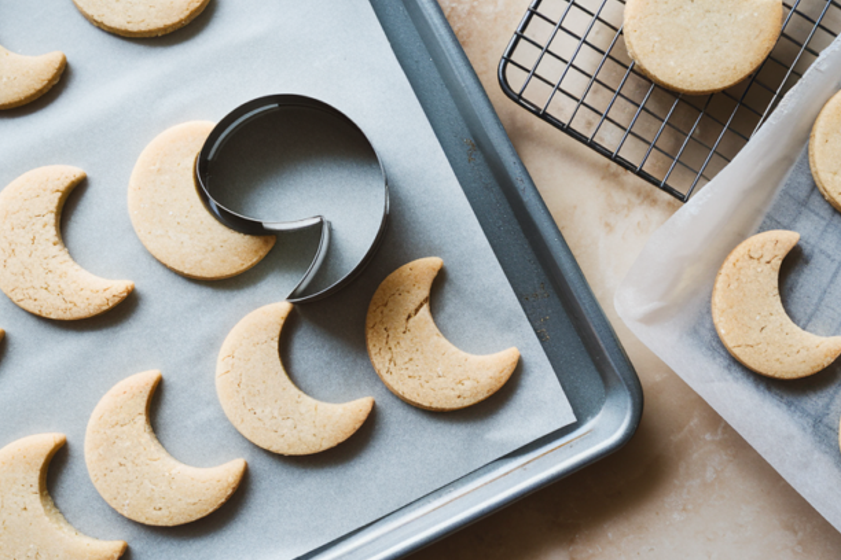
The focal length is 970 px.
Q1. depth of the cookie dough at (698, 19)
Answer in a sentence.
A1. From where the picture was taken, the cookie dough at (698, 19) is about 13.4 inches away.

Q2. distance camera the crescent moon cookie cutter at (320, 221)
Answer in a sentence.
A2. By my estimate, the crescent moon cookie cutter at (320, 221) is 12.9 inches from the camera.

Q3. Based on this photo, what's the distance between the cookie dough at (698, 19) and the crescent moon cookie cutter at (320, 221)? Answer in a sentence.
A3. The 3D distance between the cookie dough at (698, 19) and the crescent moon cookie cutter at (320, 221) comes to 5.9 inches.

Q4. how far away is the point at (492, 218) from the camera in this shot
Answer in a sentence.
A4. The camera depth at the point at (492, 218) is 13.7 inches.

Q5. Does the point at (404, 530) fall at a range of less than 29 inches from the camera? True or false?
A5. True.

